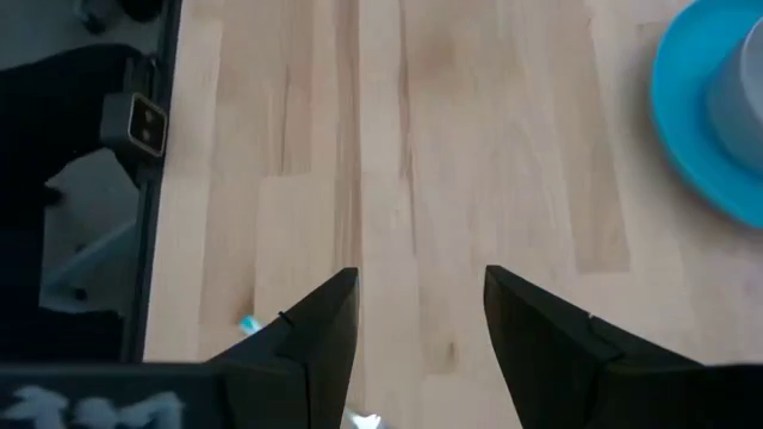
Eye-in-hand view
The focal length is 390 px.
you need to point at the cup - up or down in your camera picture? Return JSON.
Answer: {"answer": "up"}
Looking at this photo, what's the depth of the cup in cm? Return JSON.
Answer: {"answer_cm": 30.8}
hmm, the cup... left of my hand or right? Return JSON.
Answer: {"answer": "right"}
